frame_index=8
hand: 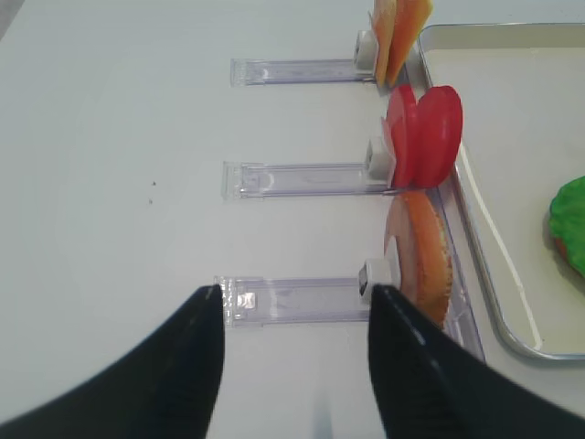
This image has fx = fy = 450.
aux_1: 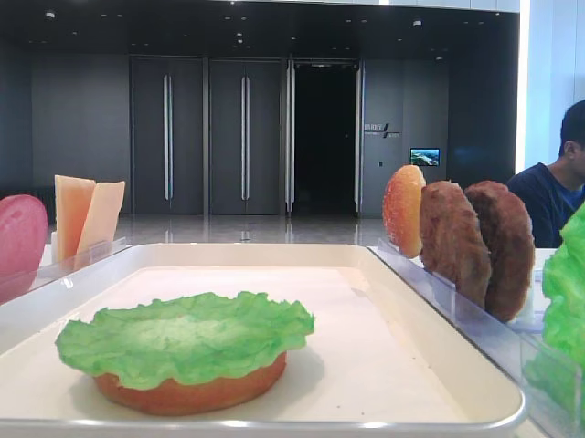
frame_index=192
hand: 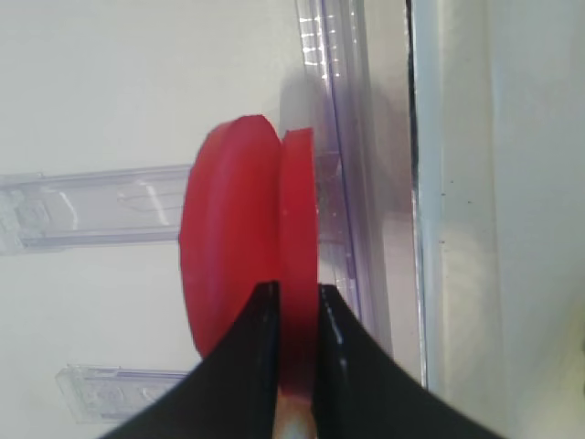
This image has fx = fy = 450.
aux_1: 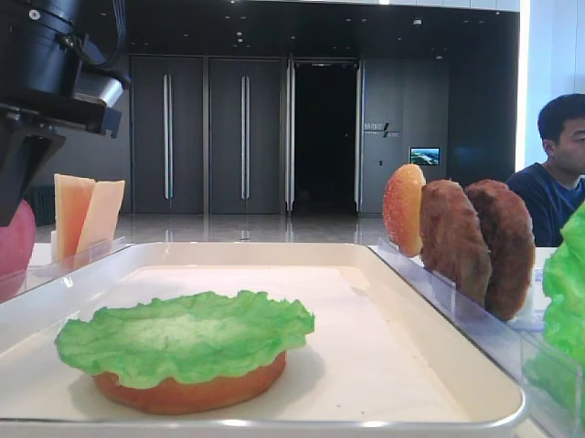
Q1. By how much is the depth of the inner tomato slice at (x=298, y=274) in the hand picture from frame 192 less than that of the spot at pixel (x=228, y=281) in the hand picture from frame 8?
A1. 25 centimetres

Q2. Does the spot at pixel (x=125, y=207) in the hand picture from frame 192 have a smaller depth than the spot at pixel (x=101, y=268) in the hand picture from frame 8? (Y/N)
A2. Y

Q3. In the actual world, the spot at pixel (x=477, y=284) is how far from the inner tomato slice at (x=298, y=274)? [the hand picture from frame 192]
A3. about 11 centimetres

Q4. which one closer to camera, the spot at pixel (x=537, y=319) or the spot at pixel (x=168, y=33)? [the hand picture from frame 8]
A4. the spot at pixel (x=537, y=319)

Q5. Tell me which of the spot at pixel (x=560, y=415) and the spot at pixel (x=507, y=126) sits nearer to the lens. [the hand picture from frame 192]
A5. the spot at pixel (x=507, y=126)

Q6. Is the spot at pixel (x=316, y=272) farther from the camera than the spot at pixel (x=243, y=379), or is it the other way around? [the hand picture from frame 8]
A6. the spot at pixel (x=316, y=272)

